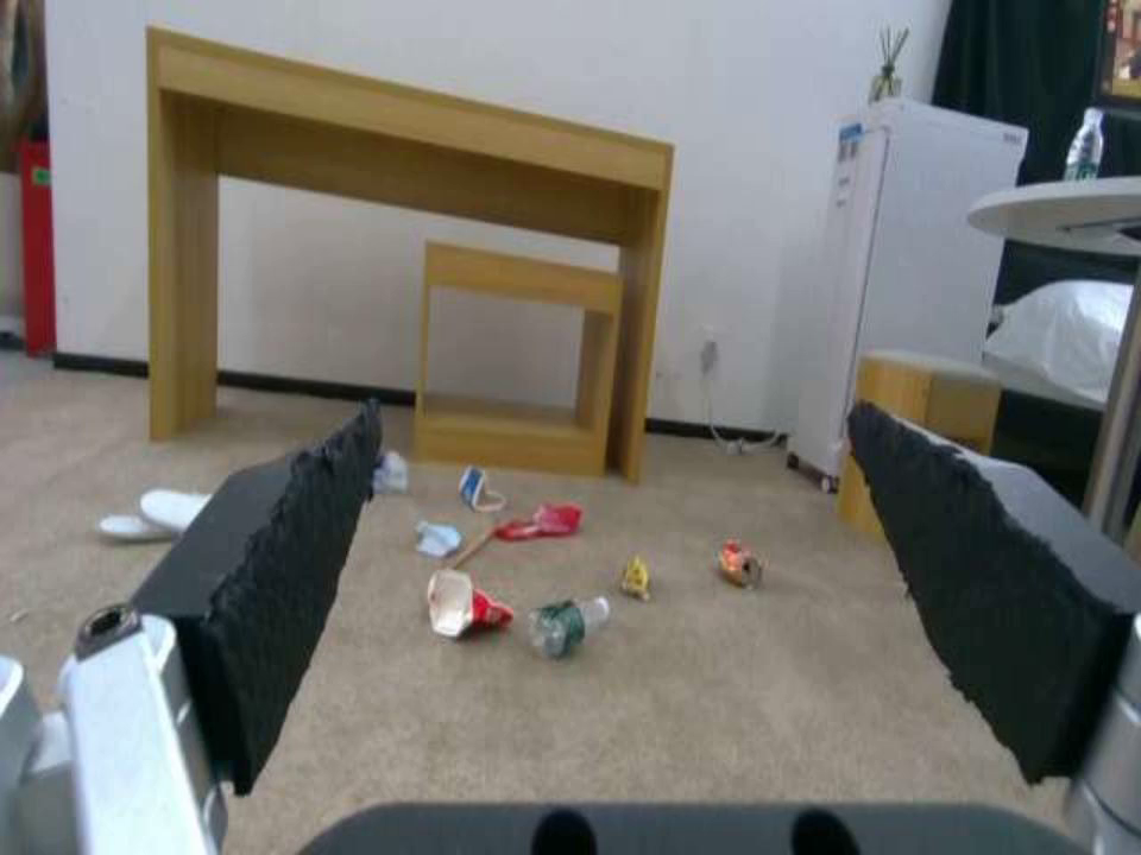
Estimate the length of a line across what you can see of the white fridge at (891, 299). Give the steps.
True size ≈ 60.4 cm
Edges: (814, 283), (988, 320)
Size in the image = √((988 - 814)² + (320 - 283)²) = 178 px
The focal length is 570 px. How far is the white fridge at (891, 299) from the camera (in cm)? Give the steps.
Distance from the camera = focal length · true size / size in the image = 570 · 60.4 / 178 = 193.4 cm
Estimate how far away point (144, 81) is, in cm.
187.4
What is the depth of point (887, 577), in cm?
141.7
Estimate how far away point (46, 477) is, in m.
1.203
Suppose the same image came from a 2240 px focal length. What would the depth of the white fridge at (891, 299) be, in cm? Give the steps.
Distance from the camera = focal length · true size / size in the image = 2240 · 60.4 / 178 = 760.1 cm
